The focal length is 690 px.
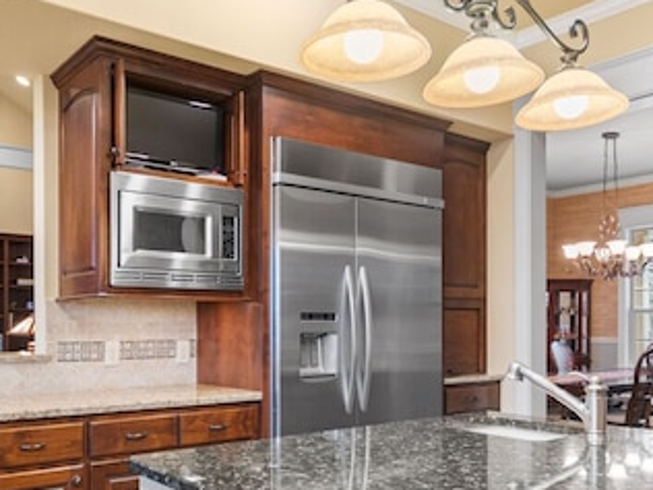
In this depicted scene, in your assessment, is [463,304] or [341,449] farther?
[463,304]

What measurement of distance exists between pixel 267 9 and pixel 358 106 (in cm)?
75

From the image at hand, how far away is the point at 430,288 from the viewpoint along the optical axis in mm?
3997

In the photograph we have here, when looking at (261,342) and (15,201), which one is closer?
(261,342)

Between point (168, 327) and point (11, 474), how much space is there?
4.37 ft

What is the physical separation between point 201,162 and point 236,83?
16.5 inches

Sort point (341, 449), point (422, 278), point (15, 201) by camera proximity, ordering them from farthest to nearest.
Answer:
point (15, 201) → point (422, 278) → point (341, 449)

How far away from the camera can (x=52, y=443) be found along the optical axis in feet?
8.49

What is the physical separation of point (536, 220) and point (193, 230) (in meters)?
2.38

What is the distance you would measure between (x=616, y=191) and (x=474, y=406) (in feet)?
19.2

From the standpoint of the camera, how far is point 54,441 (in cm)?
259

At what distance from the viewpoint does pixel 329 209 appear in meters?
3.56

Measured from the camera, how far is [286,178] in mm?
3404

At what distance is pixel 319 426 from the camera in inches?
133

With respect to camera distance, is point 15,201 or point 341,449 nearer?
point 341,449

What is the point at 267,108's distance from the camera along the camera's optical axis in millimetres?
3437

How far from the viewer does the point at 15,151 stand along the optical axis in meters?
8.47

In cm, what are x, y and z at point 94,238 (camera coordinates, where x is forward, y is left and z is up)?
(300, 103, 2)

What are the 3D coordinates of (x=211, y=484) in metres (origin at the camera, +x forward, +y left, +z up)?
(1.38, 0.24, -0.50)

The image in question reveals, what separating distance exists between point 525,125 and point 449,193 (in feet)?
7.40

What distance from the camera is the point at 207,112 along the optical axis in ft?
11.5

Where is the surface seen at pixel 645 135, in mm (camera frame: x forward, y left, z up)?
(7078, -3085, 1027)

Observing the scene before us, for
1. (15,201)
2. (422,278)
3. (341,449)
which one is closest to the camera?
(341,449)
